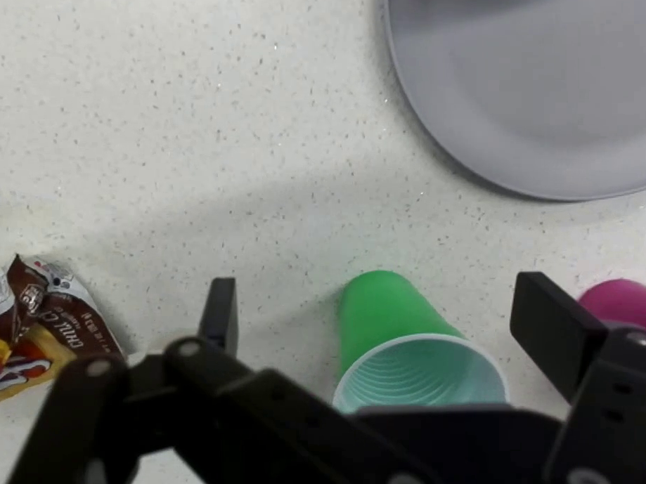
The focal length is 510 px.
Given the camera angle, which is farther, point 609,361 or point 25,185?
point 25,185

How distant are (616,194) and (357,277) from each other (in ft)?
0.578

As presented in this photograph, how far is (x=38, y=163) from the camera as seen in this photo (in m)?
0.325

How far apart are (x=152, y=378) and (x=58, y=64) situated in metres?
0.272

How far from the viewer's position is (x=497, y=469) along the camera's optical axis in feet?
0.270

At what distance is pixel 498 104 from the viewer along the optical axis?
334 millimetres

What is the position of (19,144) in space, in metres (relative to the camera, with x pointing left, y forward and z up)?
(0.199, 0.320, 0.064)

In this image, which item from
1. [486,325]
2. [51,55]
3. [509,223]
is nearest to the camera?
[51,55]

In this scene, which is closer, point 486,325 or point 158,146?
point 158,146

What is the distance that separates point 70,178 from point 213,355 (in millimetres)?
275

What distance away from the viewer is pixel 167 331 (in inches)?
14.87

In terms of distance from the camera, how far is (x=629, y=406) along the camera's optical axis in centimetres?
8.9

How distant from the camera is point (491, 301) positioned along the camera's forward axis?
1.278 feet

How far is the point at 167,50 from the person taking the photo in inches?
12.14

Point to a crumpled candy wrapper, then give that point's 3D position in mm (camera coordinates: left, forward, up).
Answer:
[28, 328], at (187, 312, -55)

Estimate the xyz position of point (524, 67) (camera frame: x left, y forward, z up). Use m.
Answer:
(-0.123, 0.328, 0.108)

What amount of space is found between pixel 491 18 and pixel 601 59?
74mm

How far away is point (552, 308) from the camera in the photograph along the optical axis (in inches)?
5.75
